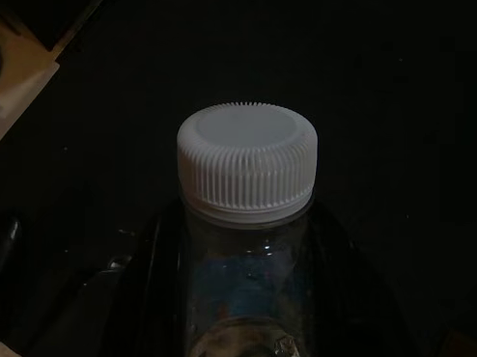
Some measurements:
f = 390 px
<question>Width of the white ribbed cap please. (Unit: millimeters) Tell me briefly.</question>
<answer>26 mm or so.</answer>
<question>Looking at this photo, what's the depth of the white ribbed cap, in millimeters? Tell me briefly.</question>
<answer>Roughly 67 mm.</answer>
